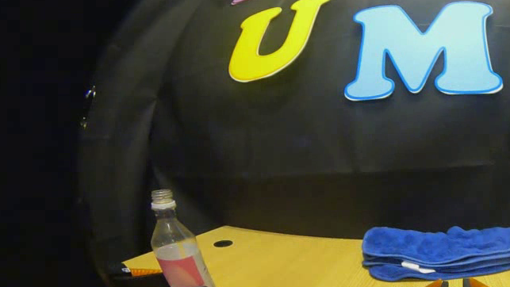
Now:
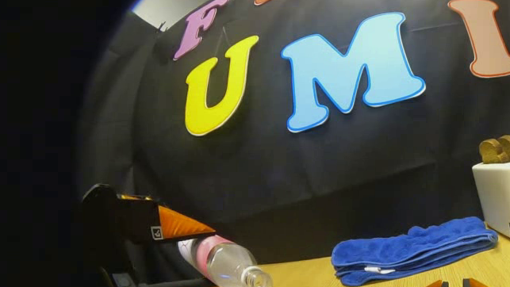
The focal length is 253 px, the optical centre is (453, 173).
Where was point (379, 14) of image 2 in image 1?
[465, 1]
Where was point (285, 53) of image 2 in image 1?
[358, 17]
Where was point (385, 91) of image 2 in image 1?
[459, 80]
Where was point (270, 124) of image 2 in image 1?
[325, 86]
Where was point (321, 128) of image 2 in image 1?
[382, 103]
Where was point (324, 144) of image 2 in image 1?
[380, 120]
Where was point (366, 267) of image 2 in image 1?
[403, 262]
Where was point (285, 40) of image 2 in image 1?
[360, 4]
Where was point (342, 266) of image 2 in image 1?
[374, 256]
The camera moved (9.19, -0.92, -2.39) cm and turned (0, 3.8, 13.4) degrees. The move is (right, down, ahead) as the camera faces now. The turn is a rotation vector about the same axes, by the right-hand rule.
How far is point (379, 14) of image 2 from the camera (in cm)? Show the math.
Match in image 1: (465, 1)
Lens distortion: too large to triangulate
Estimated depth ≈ 61.3 cm
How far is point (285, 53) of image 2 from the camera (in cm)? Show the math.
Match in image 1: (358, 17)
Lens distortion: too large to triangulate
Estimated depth ≈ 55.9 cm
